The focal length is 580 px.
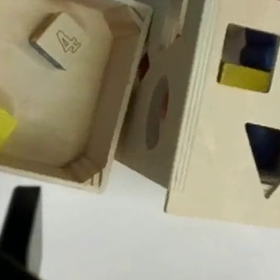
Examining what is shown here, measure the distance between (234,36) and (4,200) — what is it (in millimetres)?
214

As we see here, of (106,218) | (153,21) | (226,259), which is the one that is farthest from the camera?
(226,259)

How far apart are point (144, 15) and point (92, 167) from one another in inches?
4.48

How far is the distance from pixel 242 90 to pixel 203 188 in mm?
62

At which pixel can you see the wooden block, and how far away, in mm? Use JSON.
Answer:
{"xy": [61, 40], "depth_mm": 409}

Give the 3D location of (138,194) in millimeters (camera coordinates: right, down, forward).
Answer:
(-2, 45, 483)

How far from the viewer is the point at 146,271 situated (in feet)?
1.623

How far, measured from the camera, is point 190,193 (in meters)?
0.345

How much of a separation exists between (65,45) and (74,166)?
0.094 metres

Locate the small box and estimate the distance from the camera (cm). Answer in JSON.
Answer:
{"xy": [48, 115], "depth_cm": 44.3}

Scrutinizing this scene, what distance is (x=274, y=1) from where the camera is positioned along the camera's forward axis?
1.150 feet

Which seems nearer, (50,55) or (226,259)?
(50,55)

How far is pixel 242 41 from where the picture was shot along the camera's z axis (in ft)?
1.188

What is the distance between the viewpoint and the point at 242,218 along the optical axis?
360mm

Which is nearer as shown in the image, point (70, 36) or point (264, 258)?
point (70, 36)

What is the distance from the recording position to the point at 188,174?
1.121 ft

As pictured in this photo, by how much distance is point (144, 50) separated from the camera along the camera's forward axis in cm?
41.1

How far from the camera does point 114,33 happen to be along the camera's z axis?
0.445 m

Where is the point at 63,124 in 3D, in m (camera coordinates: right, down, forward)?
(-0.060, -0.012, 0.448)
